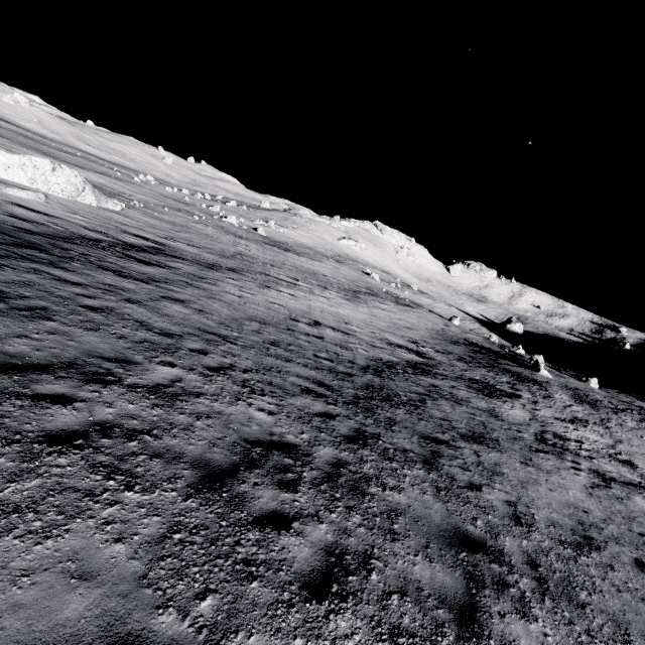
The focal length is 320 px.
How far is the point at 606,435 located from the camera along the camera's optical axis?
739 inches

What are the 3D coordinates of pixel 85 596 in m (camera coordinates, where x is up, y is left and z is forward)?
(-2.59, 2.24, 3.05)

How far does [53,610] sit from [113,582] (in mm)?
475

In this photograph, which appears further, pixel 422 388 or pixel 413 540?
pixel 422 388

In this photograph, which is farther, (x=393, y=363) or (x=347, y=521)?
(x=393, y=363)

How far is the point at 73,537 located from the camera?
3482 millimetres

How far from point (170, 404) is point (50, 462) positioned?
2.34 m

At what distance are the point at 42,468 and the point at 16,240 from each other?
12326 millimetres

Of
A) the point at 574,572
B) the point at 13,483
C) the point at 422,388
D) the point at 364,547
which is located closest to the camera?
the point at 13,483

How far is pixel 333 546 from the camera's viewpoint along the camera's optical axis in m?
4.75

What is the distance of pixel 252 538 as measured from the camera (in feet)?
14.3

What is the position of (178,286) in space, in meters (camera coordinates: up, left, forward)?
(1.65, 6.62, 14.87)

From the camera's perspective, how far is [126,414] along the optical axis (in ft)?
18.7

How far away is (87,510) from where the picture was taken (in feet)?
12.5

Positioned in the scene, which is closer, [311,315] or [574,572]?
[574,572]

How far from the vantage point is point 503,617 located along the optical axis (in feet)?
15.6

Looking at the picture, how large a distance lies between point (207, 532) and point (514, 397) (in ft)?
70.0

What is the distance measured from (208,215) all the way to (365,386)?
5286 centimetres

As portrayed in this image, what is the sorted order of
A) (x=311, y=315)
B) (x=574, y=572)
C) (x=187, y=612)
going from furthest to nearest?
(x=311, y=315)
(x=574, y=572)
(x=187, y=612)

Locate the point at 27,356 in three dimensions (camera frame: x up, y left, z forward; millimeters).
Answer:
(-643, 5616, 6145)

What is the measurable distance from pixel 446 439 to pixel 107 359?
987 cm

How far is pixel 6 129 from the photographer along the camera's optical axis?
162 ft

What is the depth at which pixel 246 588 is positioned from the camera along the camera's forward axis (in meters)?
3.70
